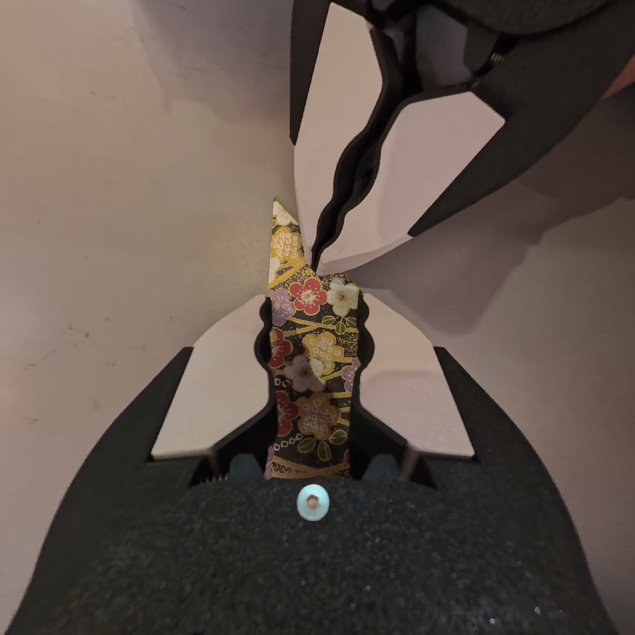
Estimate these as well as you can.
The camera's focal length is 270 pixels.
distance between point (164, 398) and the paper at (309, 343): 8.3 centimeters.
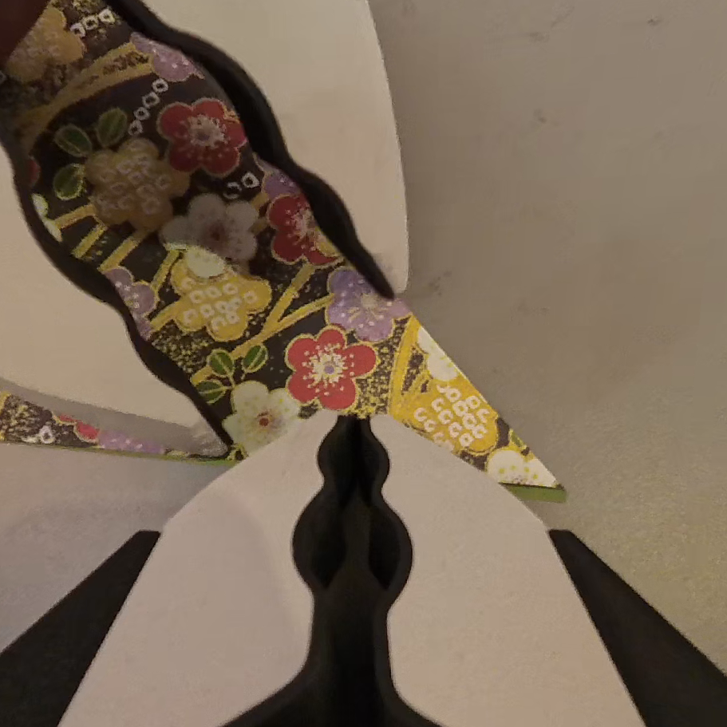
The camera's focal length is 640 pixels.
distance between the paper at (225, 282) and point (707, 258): 11.2 centimeters.
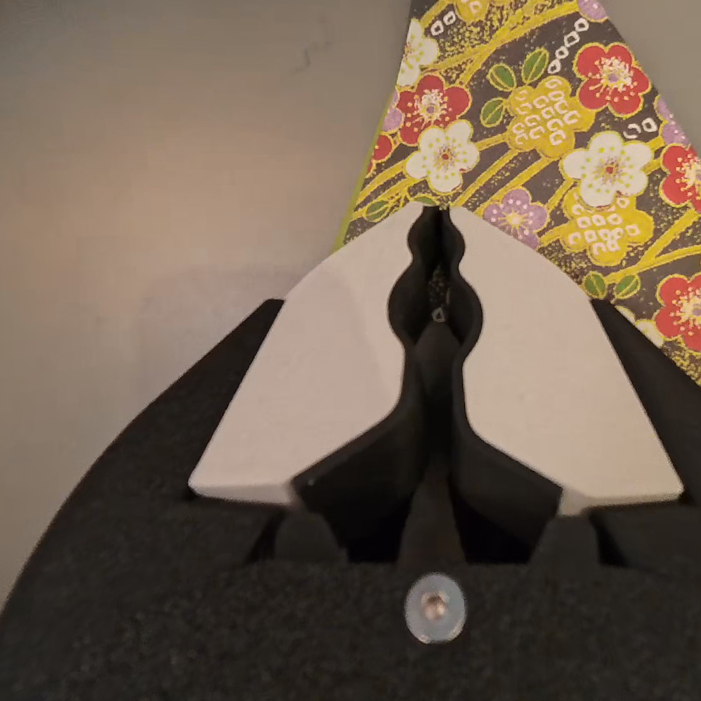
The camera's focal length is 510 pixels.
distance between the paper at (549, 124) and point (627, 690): 12.7 centimeters.
